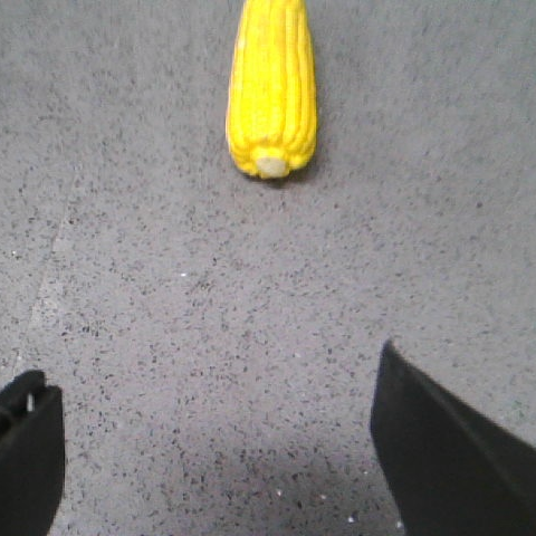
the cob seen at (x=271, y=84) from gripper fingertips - 234 mm
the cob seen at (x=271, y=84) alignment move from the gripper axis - right: 33 mm / up: 52 mm
